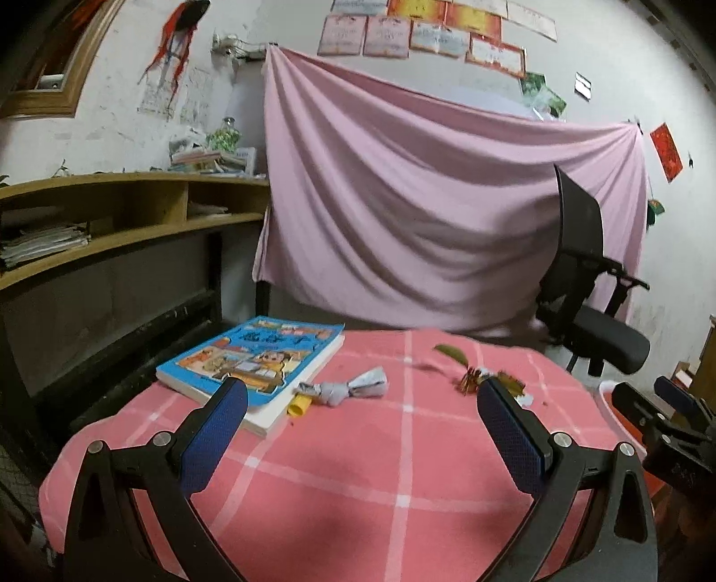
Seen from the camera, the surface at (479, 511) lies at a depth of 138 millimeters.
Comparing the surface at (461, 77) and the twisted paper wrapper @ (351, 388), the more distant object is the surface at (461, 77).
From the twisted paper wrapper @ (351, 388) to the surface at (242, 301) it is 1183 millimeters.
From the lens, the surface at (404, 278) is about 1045 millimeters away.
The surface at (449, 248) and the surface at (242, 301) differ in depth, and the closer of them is the surface at (449, 248).
